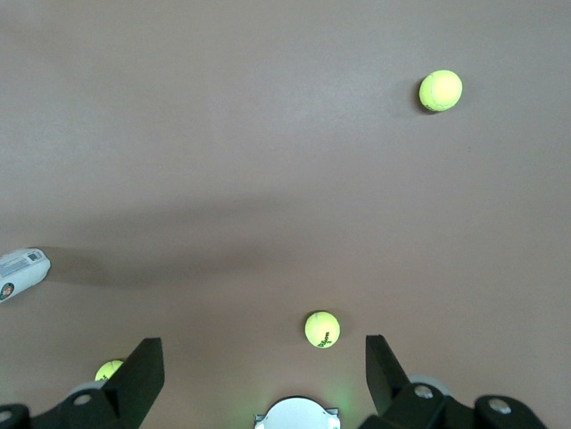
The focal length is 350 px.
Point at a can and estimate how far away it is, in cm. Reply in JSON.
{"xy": [22, 272], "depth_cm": 61.4}
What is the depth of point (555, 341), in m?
0.71
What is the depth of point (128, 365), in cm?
12.2
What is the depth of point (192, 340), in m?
0.73
